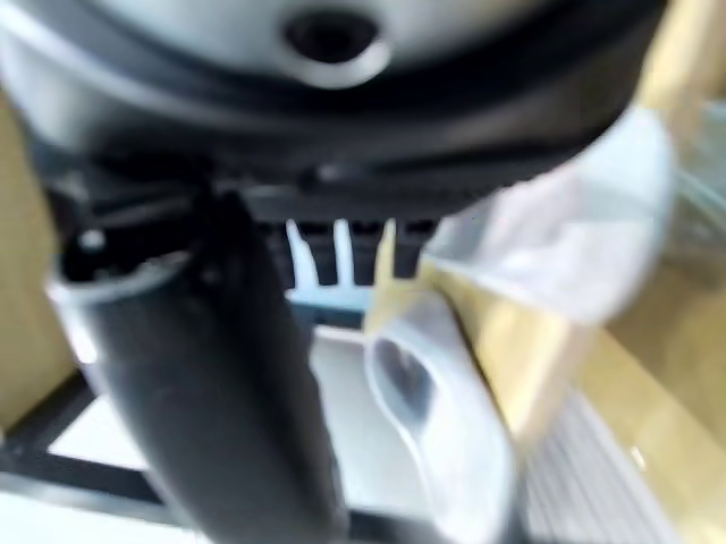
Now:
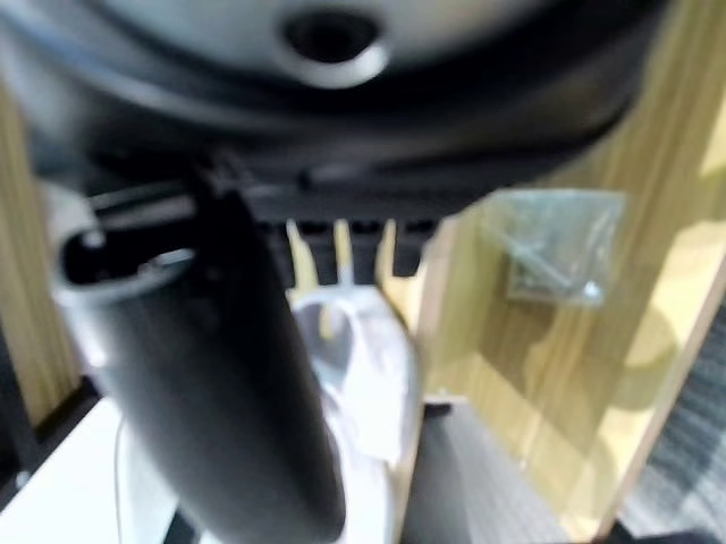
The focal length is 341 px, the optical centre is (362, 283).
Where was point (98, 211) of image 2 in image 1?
on the gripper
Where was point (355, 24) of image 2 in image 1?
on the gripper
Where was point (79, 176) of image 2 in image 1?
on the gripper
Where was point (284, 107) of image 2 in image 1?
on the gripper
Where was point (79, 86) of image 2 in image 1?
on the gripper
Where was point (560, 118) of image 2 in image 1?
on the gripper
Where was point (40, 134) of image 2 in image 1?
on the gripper
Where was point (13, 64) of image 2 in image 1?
on the gripper
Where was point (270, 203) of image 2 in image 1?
on the gripper
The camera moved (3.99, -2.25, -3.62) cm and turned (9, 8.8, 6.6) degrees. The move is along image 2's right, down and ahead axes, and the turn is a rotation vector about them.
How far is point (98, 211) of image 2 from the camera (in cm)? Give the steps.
Match in image 1: it moves with the camera, so can't triangulate
Depth by eye ≈ 5.8 cm
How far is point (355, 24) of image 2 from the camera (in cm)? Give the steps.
Match in image 1: it moves with the camera, so can't triangulate
Depth by eye ≈ 4.3 cm
